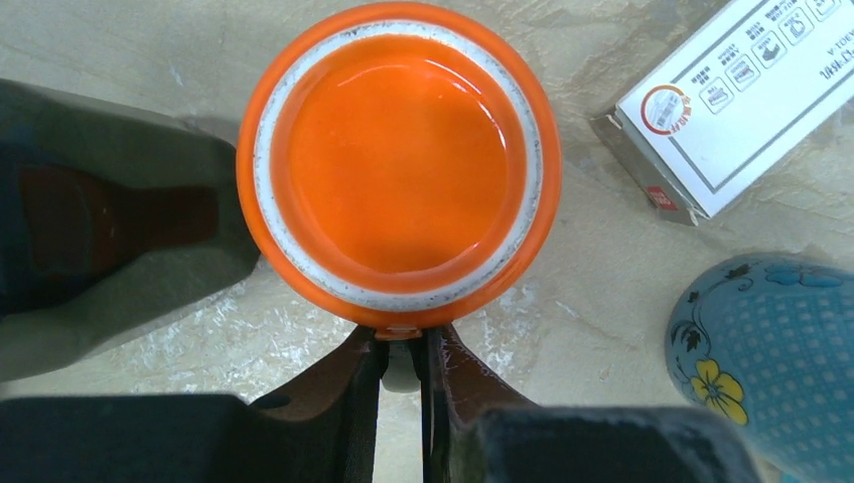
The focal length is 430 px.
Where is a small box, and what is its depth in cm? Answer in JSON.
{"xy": [754, 81], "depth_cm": 15.0}
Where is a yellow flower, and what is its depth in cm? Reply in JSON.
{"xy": [719, 389], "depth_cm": 16.3}
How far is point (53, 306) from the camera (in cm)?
9.4
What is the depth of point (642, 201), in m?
0.190
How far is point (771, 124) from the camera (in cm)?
15.1
